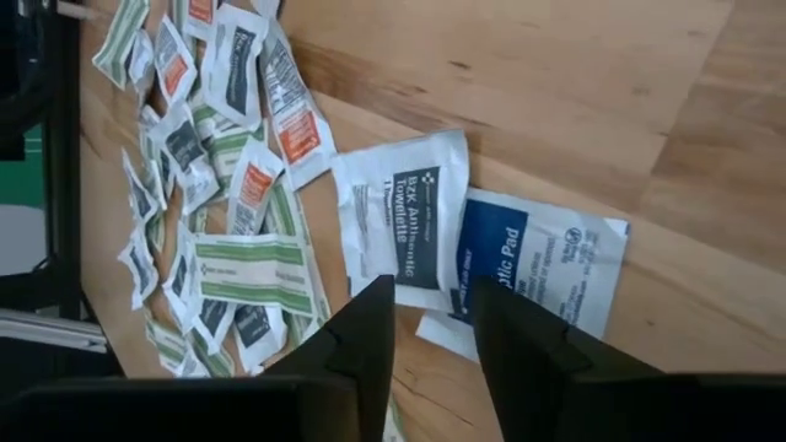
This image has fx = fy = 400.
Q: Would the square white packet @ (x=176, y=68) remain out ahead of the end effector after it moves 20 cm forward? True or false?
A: False.
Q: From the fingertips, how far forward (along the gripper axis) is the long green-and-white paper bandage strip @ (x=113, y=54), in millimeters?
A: 224 mm along the approach axis.
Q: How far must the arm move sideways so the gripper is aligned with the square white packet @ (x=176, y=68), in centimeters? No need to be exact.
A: 14 cm left or so.
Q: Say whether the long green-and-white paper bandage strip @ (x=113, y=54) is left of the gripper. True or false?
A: True.
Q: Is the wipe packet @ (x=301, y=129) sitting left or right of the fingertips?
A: Looks like left.
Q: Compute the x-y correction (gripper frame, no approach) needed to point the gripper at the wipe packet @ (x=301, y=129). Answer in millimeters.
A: Move 50 mm left and 34 mm up.
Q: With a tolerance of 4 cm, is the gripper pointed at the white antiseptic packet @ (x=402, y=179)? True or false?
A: True.
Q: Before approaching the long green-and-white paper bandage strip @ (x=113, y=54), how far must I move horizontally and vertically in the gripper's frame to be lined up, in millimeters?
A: You'd move 224 mm left and 69 mm up.
